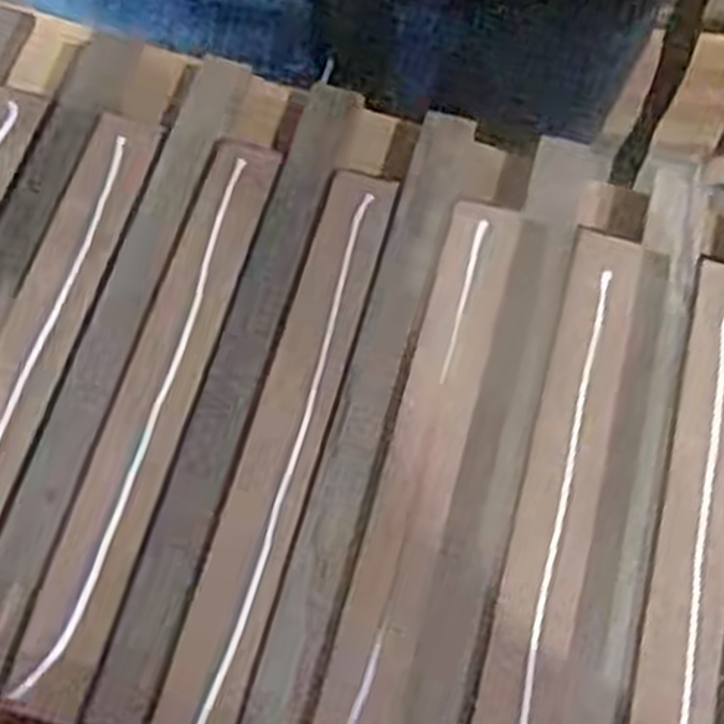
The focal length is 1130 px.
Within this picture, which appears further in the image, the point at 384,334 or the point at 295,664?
the point at 384,334

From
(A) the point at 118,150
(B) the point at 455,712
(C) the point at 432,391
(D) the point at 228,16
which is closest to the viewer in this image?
(B) the point at 455,712

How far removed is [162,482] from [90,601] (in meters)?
0.04

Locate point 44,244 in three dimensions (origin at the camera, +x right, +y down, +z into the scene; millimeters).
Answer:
(-90, -33, 318)

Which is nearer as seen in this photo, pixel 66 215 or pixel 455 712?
pixel 455 712

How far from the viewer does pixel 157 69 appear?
0.36m

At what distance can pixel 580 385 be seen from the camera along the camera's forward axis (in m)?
0.31

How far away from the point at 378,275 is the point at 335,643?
0.11m

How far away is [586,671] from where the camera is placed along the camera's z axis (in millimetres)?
275

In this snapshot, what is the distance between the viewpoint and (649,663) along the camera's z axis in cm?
27.6

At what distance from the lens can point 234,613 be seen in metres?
0.28

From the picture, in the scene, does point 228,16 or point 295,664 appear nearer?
point 295,664

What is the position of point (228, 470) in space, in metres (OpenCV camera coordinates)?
(-0.035, 0.028, 0.292)

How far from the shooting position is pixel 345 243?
323 mm

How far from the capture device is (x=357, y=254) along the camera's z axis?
32.3 centimetres

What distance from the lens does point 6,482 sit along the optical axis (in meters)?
0.29

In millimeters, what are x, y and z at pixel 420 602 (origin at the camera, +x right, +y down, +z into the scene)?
(15, 60, 279)

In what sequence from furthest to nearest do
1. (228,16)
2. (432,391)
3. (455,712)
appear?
(228,16) → (432,391) → (455,712)

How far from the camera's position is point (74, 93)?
348 millimetres

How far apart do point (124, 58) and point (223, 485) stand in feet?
0.50

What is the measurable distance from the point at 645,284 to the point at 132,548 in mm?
160

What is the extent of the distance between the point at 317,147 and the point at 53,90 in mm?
84

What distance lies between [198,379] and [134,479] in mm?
32
